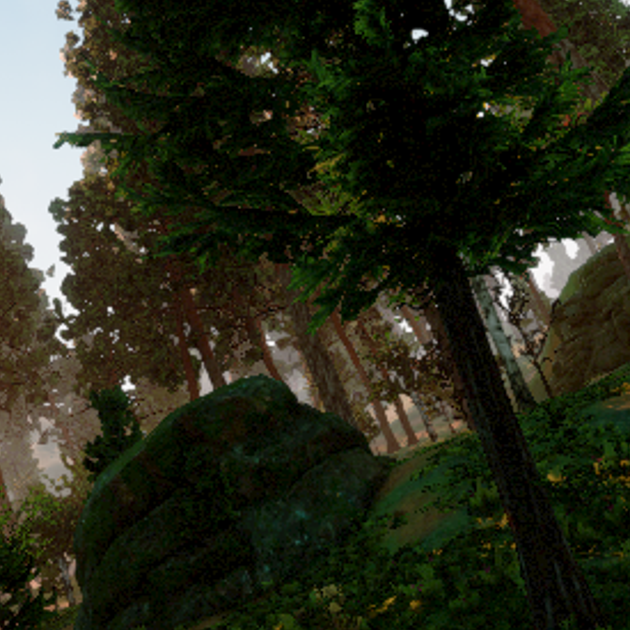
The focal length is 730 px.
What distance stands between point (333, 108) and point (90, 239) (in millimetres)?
45624

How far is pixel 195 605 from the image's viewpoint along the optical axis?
16.9m

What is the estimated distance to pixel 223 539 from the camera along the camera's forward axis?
57.0 ft

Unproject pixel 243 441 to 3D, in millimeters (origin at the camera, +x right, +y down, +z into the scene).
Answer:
(-1837, 3099, 18373)

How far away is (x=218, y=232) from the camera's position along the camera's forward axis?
10158mm

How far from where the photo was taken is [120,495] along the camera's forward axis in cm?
1809

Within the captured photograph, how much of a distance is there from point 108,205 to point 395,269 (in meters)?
32.4

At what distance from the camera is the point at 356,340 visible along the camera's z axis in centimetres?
7959

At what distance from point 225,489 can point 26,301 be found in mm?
38195

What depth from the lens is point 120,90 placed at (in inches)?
341

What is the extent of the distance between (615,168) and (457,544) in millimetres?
9221

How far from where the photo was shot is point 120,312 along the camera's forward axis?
44721 millimetres

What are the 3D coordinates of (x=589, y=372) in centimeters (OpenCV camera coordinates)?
(1536, 312, 4260)

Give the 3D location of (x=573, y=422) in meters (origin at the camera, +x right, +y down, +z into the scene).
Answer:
(5.44, 2.24, 16.06)

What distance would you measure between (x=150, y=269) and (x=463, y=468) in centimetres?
2700

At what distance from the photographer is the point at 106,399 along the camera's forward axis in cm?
2205

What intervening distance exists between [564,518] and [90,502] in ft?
39.2

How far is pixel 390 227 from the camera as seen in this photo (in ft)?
18.6
